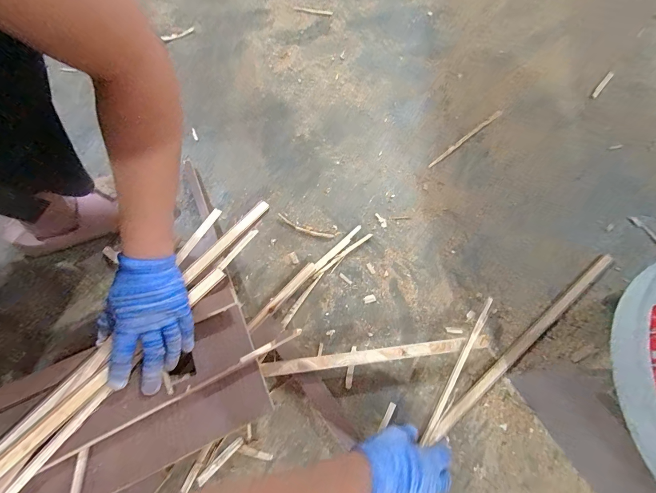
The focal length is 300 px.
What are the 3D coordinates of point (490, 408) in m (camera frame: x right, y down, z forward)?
(0.243, 0.242, 0.449)

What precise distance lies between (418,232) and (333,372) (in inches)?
11.21

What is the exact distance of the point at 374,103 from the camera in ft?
2.23

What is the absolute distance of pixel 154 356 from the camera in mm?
350

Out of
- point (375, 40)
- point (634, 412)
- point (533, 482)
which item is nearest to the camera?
point (634, 412)

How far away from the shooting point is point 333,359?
42.4 centimetres

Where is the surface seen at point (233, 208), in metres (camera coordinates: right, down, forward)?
(-0.179, -0.071, 0.567)

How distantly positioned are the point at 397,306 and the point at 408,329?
40 mm

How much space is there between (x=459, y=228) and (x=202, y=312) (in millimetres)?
457

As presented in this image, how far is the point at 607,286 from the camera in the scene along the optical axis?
0.53m

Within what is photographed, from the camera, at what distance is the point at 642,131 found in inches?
26.03

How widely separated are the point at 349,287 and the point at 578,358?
1.244 ft

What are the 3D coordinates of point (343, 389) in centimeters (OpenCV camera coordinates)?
(2.4, 21.4, 44.9)

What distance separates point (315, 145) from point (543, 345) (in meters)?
0.54

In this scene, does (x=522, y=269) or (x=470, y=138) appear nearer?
(x=522, y=269)

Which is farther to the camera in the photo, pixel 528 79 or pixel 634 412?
pixel 528 79

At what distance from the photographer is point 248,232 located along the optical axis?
44.6 cm

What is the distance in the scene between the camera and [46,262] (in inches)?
20.37

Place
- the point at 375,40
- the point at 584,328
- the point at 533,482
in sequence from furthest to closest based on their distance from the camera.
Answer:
1. the point at 375,40
2. the point at 584,328
3. the point at 533,482

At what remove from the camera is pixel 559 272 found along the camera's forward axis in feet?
1.74

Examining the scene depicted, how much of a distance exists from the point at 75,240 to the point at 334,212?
455 mm

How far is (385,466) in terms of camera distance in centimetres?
32.9

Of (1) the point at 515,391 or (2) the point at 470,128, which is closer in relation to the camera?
(1) the point at 515,391
